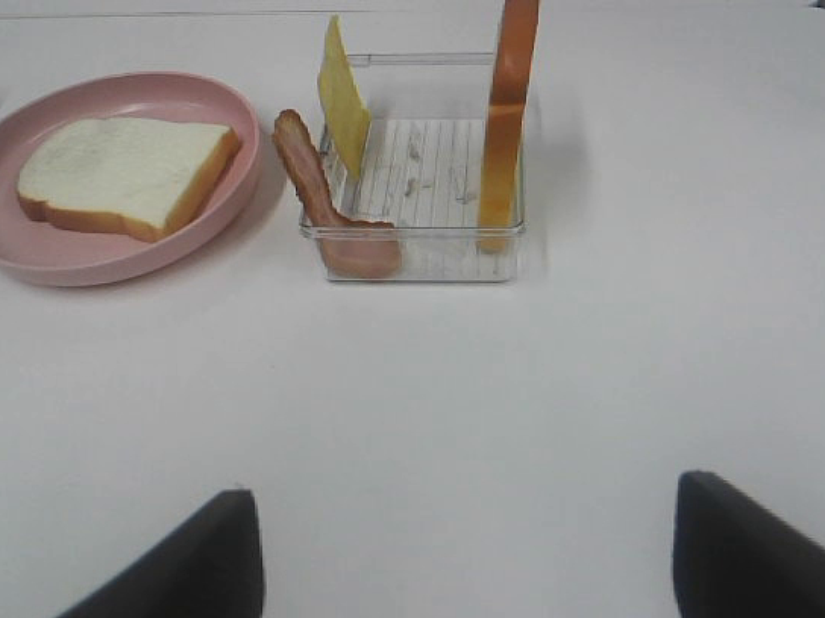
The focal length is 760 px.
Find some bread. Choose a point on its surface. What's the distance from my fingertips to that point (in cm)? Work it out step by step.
Where the fingertips would meet: at (458, 533), depth ~ 12.0 cm
Bread: at (131, 174), depth ~ 50.4 cm
Ahead = object depth - fingertip depth = 50.4 - 12.0 = 38.4 cm
Right of the fingertips ~ -21.5 cm
Down from the fingertips ~ -13.8 cm
Distance = sqrt(ahead**2 + right**2 + down**2) = sqrt(38.4**2 + (-21.5)**2 + (-13.8)**2) = 46.1 cm
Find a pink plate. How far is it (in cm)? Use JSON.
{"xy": [43, 253], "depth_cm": 48.9}
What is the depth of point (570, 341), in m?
0.437
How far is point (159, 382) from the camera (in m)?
0.428
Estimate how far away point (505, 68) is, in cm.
40.2
